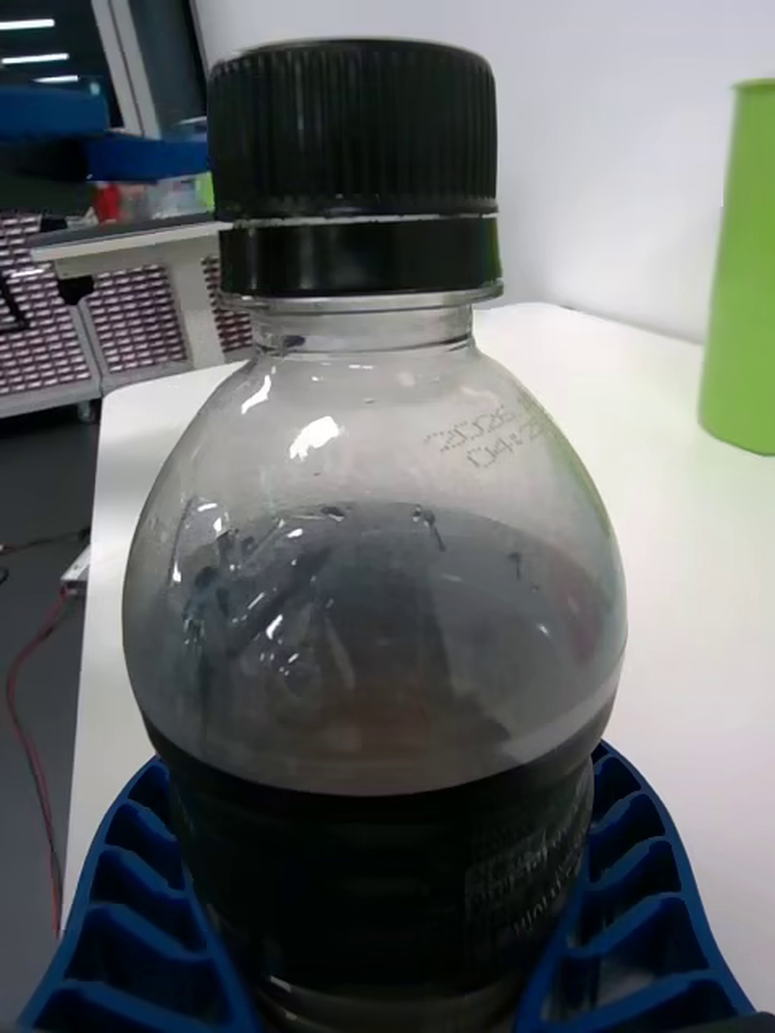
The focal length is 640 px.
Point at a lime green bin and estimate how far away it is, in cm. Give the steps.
Pixel: (738, 375)
Edge pixels: (737, 89), (737, 444)
Size in pixels = 444 - 89 = 355 px
True size: about 22.4 cm
Depth = focal length * true size / size in pixels = 640 * 22.4 / 355 = 40.4 cm
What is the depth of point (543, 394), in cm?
58.6
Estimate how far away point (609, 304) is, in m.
0.79
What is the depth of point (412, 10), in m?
1.04
